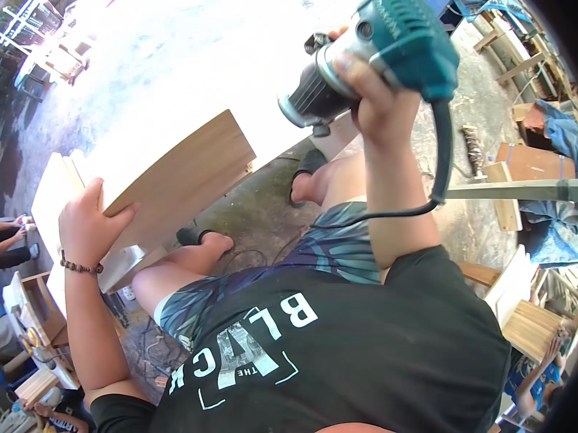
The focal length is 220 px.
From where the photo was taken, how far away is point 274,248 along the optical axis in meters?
1.029

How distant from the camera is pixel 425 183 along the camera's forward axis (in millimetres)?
1042

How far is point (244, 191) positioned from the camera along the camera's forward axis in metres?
1.012

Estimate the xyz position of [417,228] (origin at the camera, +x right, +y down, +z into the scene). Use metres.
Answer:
(0.175, 0.015, 0.266)

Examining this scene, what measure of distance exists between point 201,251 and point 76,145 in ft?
4.501

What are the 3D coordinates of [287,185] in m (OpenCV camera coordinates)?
(-0.007, -0.141, 1.016)

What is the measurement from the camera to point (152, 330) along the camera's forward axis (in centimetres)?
102.7

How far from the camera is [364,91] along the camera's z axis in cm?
14.7

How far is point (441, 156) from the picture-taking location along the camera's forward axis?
128mm

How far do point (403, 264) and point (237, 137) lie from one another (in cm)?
30.1

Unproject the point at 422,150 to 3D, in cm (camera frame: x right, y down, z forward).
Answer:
(73.7, -35.8, 101.7)

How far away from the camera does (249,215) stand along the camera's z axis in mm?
1026

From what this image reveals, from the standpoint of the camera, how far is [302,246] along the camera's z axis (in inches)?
20.00

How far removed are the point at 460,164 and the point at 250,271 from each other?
133.2 centimetres

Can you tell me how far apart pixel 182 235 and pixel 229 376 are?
0.873 metres

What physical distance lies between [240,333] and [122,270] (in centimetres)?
49.4

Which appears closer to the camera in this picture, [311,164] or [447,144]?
[447,144]

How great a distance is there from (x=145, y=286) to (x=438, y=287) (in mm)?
652

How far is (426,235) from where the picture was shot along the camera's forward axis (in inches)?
10.64
